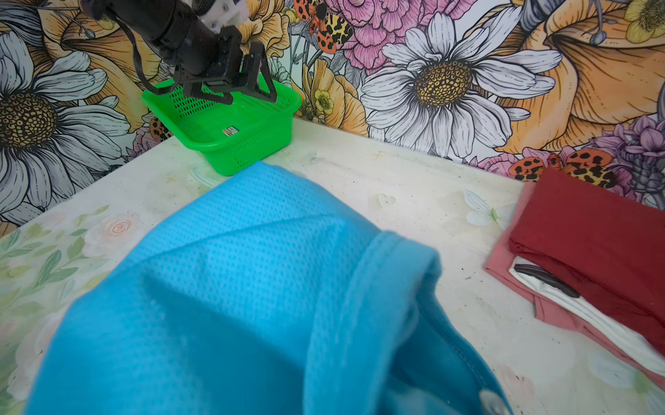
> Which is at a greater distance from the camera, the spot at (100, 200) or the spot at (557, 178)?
the spot at (100, 200)
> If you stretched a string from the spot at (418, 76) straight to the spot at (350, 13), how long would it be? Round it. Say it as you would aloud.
eighteen centimetres
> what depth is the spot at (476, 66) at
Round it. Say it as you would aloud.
forty-one centimetres
